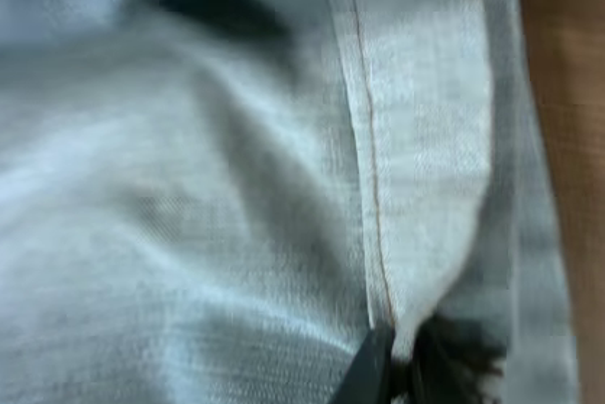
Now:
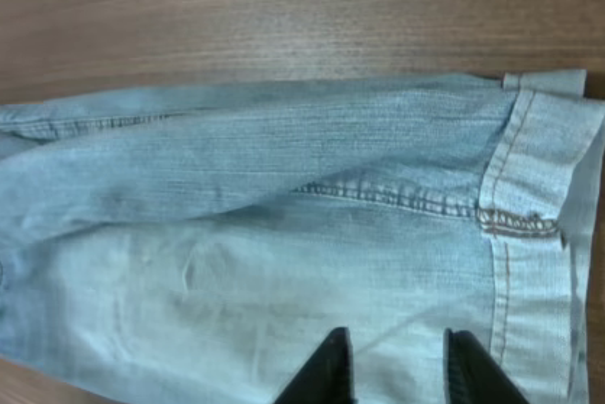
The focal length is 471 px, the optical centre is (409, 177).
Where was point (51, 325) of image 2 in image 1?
out of view
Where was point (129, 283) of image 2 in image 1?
out of view
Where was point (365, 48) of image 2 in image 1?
out of view
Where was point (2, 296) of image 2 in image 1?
out of view
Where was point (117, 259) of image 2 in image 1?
out of view
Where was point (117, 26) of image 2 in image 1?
out of view
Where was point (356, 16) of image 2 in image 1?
out of view
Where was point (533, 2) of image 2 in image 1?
out of view
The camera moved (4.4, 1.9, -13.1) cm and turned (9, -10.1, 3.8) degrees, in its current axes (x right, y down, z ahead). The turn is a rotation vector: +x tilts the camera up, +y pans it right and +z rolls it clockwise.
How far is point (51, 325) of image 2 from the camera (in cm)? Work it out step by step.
In image 1: out of view, so can't triangulate
Estimated depth ≈ 35.6 cm
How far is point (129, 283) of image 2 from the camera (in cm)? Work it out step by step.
In image 1: out of view, so can't triangulate
Estimated depth ≈ 31.3 cm
